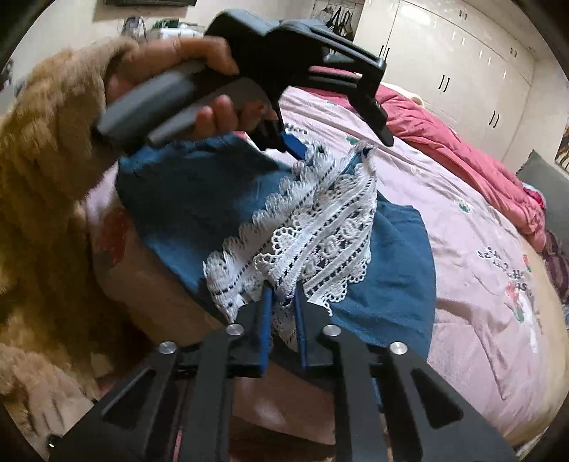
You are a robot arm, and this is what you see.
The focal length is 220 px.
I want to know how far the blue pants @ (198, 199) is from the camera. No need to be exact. About 18 centimeters.
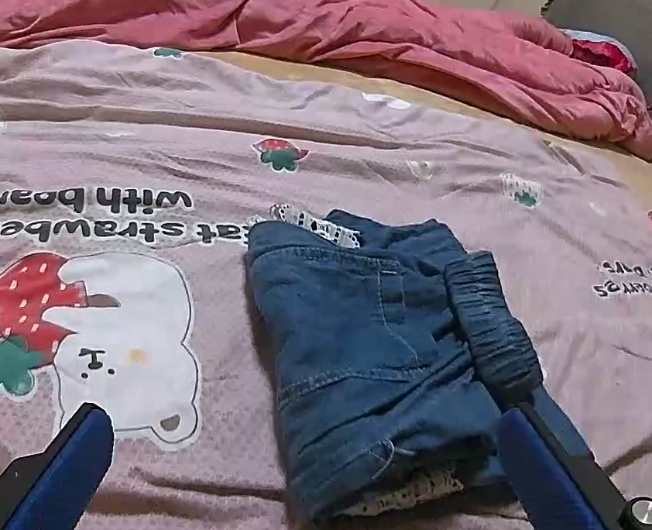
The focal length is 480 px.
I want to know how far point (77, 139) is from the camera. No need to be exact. About 38 centimeters.
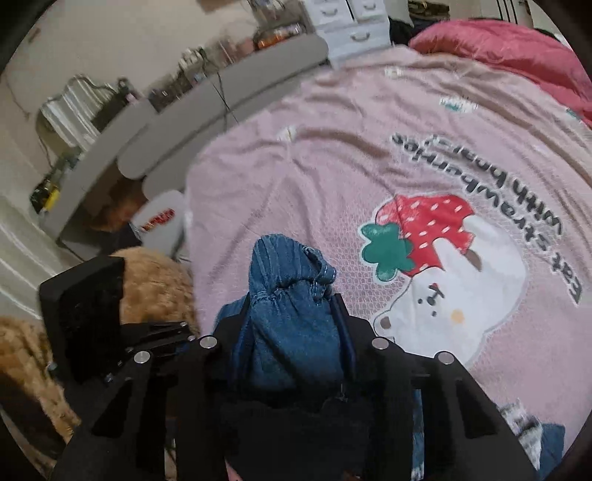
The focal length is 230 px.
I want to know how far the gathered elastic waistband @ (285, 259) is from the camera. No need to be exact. About 12 centimeters.
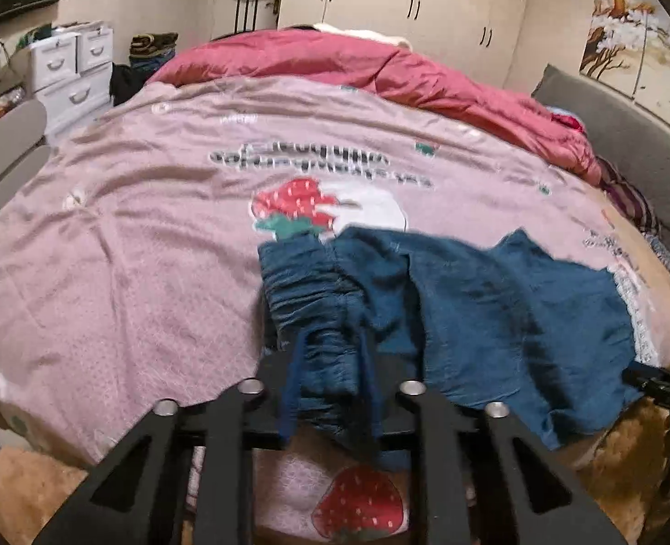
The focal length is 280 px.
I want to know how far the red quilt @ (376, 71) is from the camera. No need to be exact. About 67 centimeters.
